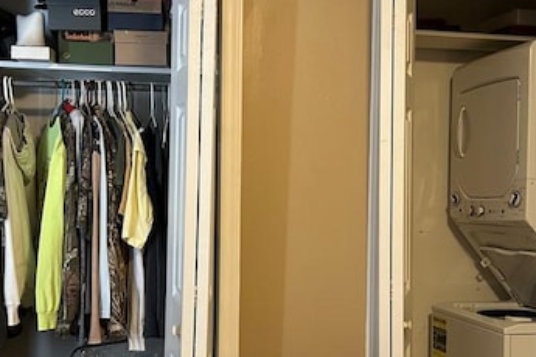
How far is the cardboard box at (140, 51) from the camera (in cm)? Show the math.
Endpoints: (113, 48), (168, 49)
Actual size ≈ 20.7 cm
Size in pixels = √((168 − 113)² + (49 − 48)²) = 55 px
Focal length ≈ 750 px
Depth = focal length × actual size ÷ size in pixels = 750 × 20.7 ÷ 55 = 282.3 cm
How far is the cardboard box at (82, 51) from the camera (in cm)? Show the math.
Endpoints: (57, 48), (114, 49)
Actual size ≈ 21.7 cm
Size in pixels = √((114 − 57)² + (49 − 48)²) = 57 px
Depth = focal length × actual size ÷ size in pixels = 750 × 21.7 ÷ 57 = 285.5 cm
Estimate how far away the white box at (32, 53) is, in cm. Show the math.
Endpoints: (9, 53), (54, 54)
Actual size ≈ 16.5 cm
Size in pixels = √((54 − 9)² + (54 − 53)²) = 45 px
Depth = focal length × actual size ÷ size in pixels = 750 × 16.5 ÷ 45 = 275.0 cm
